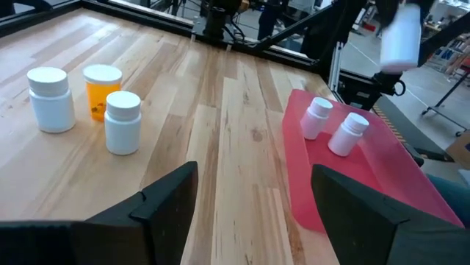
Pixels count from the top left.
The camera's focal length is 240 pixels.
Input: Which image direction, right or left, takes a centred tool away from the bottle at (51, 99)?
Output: right
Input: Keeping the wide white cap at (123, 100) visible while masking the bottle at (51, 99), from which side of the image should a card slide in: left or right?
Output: left
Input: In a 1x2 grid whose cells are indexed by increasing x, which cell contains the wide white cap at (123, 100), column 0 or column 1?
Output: column 0
